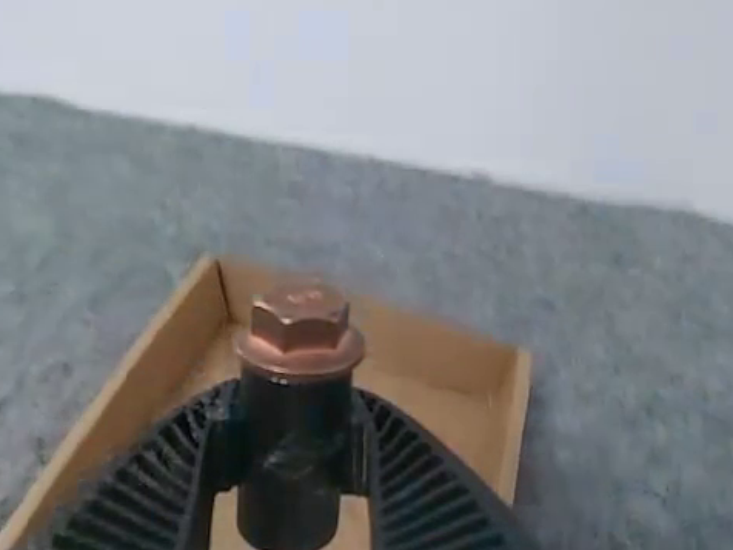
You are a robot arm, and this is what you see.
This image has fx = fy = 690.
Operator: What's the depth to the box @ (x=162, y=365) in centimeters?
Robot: 29.3 centimetres
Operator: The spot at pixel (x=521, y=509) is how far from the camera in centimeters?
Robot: 28.7 centimetres
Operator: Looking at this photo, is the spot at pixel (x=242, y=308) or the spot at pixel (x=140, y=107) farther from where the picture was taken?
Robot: The spot at pixel (x=140, y=107)
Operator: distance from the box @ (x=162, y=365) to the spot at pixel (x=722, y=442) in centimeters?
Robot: 24.7 centimetres
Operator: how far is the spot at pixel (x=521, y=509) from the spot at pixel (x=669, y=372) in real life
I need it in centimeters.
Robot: 10.9 centimetres
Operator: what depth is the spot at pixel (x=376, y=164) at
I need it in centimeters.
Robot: 42.9 centimetres
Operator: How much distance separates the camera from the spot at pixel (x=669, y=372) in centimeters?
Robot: 34.0 centimetres
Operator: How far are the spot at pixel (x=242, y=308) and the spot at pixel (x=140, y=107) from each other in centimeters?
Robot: 19.0 centimetres
